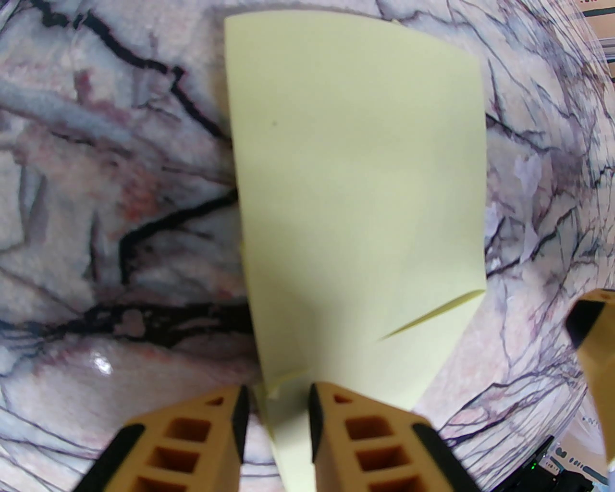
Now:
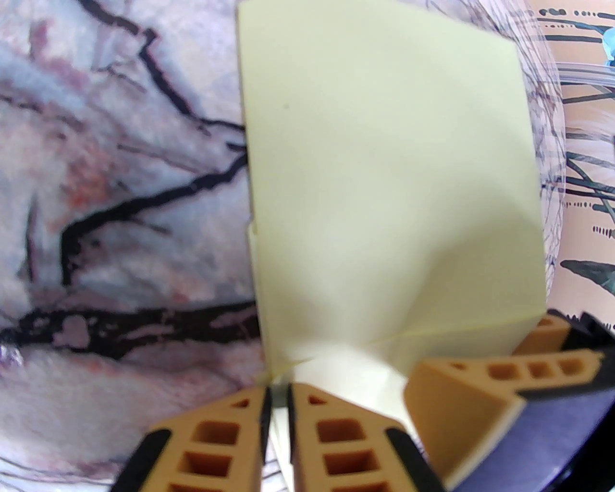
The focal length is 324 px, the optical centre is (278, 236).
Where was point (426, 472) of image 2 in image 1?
on the gripper
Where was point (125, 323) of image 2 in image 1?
[176, 315]
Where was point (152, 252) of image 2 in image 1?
[198, 254]
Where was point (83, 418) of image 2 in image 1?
[137, 400]
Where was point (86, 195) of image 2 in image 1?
[139, 210]
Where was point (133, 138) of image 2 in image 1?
[174, 161]
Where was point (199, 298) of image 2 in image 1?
[241, 294]
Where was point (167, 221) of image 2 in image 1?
[209, 228]
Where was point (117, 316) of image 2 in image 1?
[169, 310]
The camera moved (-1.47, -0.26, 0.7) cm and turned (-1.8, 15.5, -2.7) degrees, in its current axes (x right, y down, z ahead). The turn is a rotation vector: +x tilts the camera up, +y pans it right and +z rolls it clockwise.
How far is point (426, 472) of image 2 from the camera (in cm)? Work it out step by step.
Match in image 1: it moves with the camera, so can't triangulate
Depth ≈ 4.2 cm
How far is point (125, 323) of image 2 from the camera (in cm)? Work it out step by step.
Match in image 1: (176, 315)
Lens distortion: too large to triangulate
Depth ≈ 6.6 cm
